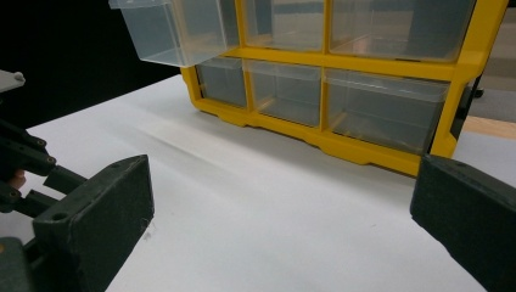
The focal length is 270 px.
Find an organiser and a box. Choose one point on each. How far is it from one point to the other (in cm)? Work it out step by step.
Organiser: pixel (183, 31), depth ≈ 29.9 cm
Box: pixel (383, 108), depth ≈ 27.6 cm
Difference across the image ≈ 23.5 cm
Depth difference = 29.9 - 27.6 = 2.3 cm
Total distance = sqrt(difference across the image^2 + depth difference^2) = sqrt(23.5^2 + 2.3^2) = 23.6 cm
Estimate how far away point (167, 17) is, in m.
0.29
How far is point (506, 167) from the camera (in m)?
0.28
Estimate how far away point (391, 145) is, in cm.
28.7
